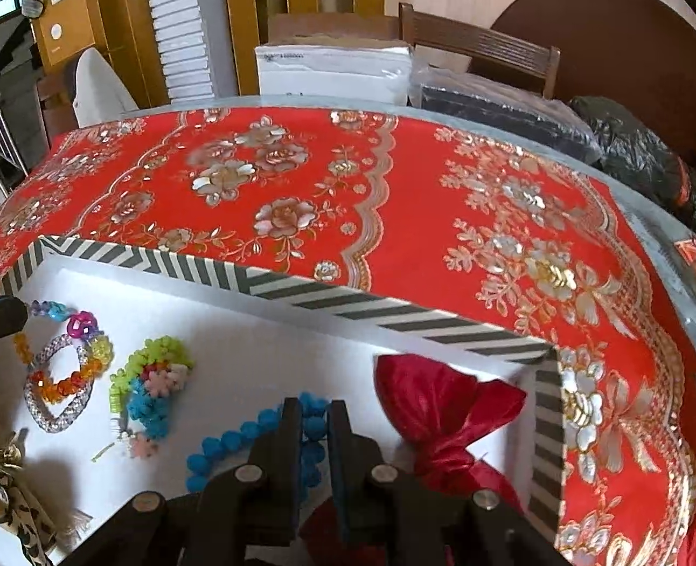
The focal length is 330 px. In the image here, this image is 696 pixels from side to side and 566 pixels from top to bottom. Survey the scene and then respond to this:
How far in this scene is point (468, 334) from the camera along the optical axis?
0.448ft

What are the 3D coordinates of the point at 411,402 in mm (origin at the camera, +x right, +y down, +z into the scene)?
(27, 49, 130)

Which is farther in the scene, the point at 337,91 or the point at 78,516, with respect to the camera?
the point at 337,91

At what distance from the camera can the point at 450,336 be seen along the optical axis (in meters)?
0.14

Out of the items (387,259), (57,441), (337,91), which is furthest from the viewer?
(337,91)

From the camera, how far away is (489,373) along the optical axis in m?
0.15

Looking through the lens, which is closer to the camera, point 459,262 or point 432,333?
point 432,333

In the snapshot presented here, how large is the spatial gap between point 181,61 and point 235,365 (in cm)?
110.0

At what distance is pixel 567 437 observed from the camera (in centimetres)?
13.4

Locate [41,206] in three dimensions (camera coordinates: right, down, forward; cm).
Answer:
(-35.3, -10.7, 25.6)

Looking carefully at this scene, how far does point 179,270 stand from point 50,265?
136mm

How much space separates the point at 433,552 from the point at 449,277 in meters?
0.17

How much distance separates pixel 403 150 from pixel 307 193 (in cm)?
12.5

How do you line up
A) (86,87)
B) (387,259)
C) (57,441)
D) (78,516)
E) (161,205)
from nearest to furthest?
(78,516)
(57,441)
(387,259)
(161,205)
(86,87)

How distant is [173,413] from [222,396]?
0.084ft

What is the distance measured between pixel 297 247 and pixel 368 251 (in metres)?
0.04

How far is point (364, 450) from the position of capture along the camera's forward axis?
0.09 meters

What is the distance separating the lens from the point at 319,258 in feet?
0.67

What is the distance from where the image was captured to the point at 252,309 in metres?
0.16

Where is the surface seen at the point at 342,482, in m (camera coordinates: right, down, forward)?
(0.000, 0.049, 0.071)

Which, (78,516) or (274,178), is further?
(274,178)

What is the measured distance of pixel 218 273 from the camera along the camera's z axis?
0.15 metres

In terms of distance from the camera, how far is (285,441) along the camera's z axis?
86 millimetres
